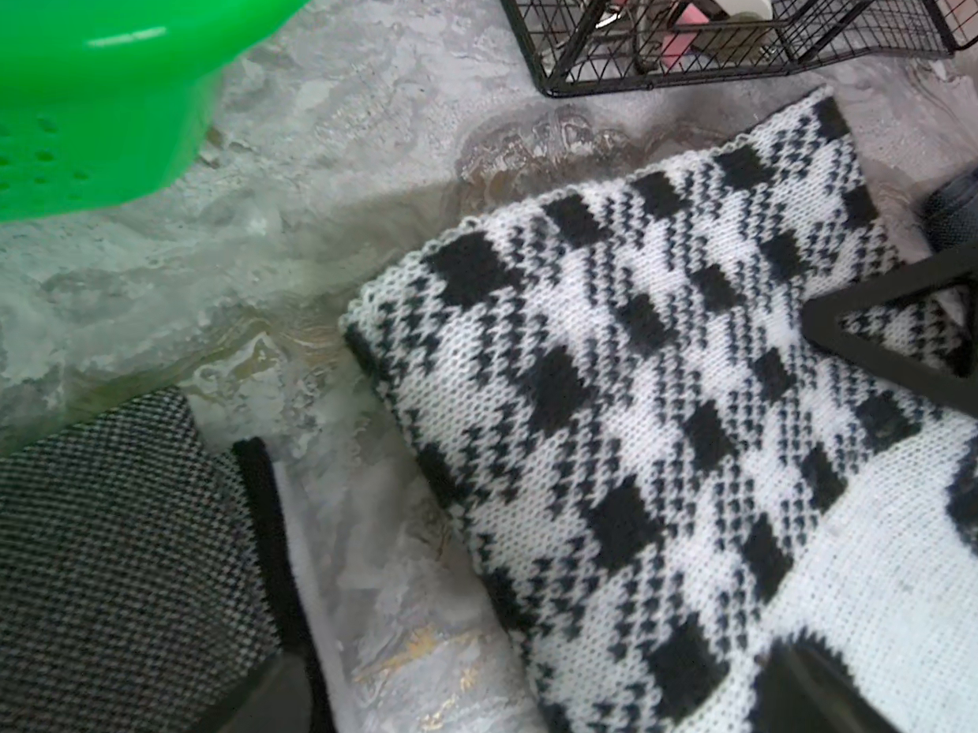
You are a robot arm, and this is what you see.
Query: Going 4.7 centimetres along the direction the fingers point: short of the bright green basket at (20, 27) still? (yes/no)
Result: no
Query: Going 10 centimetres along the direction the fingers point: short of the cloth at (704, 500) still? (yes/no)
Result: no
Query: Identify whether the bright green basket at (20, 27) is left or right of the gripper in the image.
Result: left
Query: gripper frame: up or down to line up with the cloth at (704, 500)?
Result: down
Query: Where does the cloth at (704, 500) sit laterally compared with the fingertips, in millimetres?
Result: right: 55 millimetres
